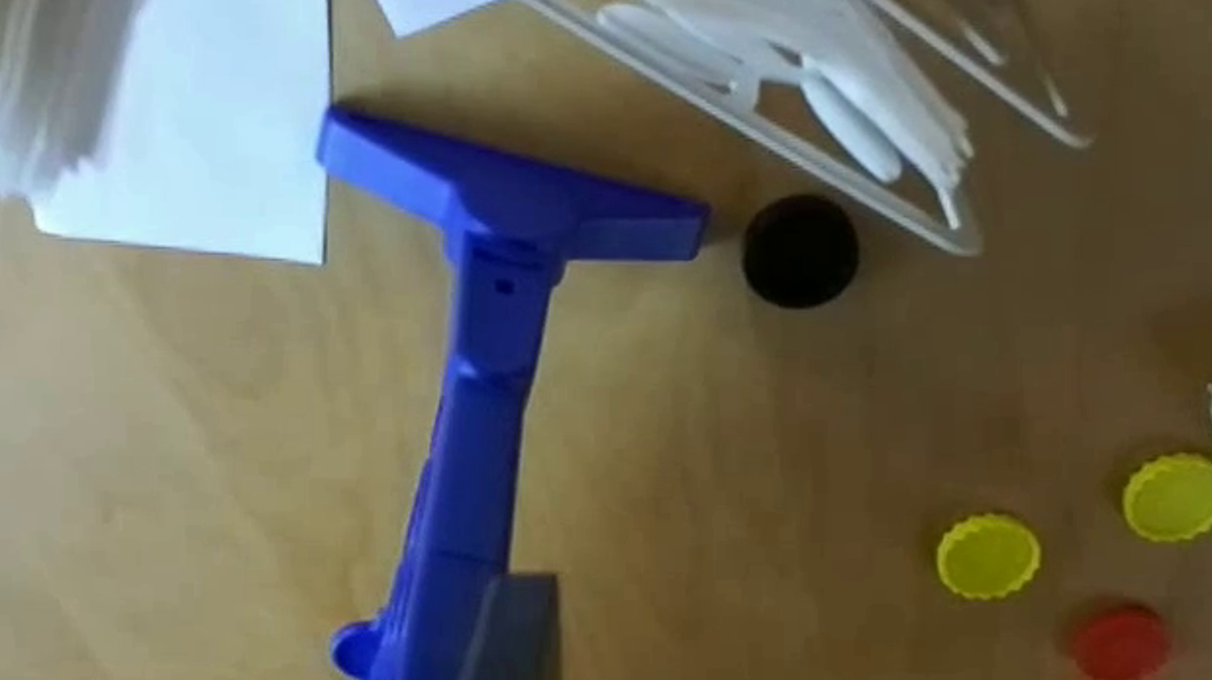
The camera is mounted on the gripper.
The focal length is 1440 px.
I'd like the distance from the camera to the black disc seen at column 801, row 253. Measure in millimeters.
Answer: 385
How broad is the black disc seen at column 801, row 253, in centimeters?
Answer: 3.2
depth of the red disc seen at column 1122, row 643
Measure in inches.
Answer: 19.1
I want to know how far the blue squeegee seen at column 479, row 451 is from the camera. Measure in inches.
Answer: 11.7
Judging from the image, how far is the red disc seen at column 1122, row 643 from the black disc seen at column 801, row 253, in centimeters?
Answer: 19.4
